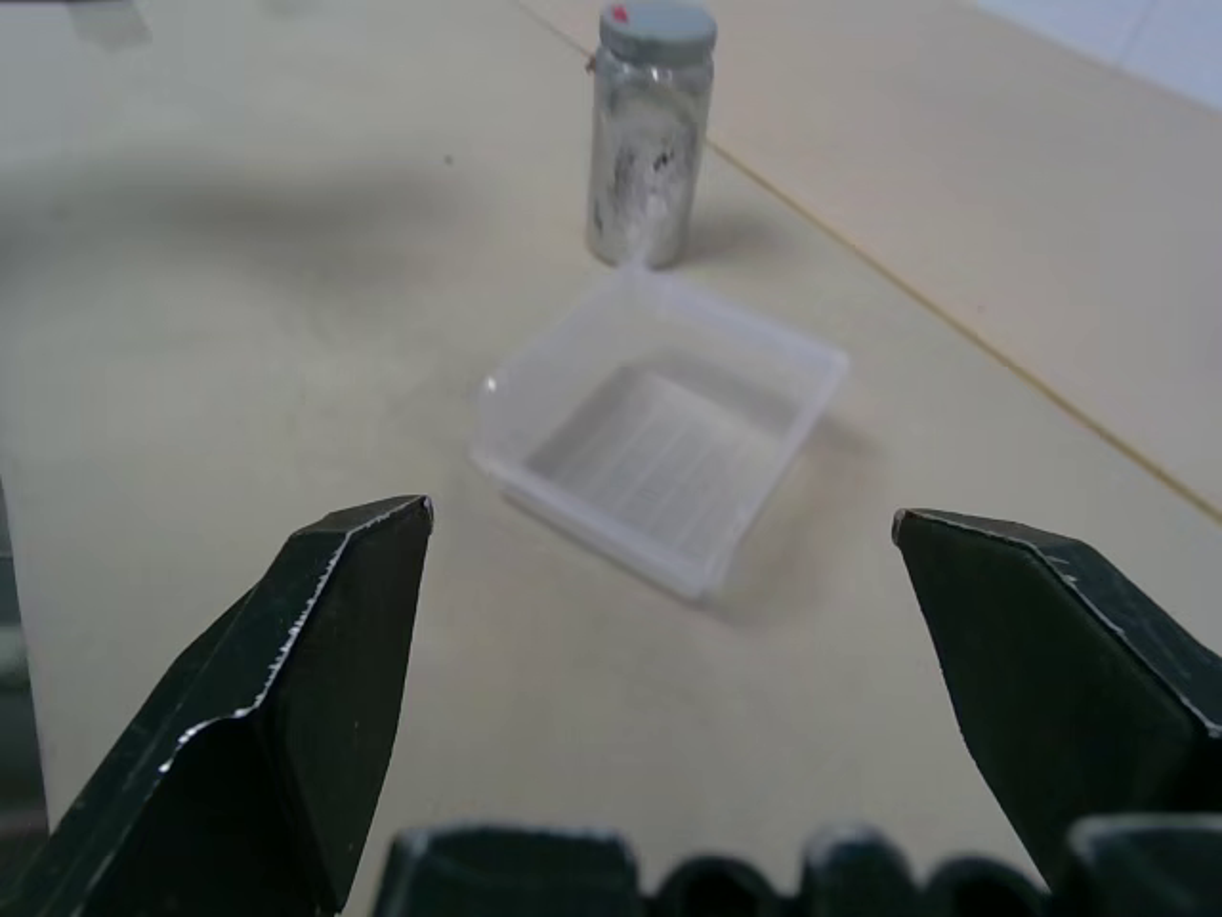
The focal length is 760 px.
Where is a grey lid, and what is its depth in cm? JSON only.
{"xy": [663, 33], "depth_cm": 30.5}
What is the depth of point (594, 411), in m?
0.30
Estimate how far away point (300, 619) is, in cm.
6.4
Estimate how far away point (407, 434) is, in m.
0.29
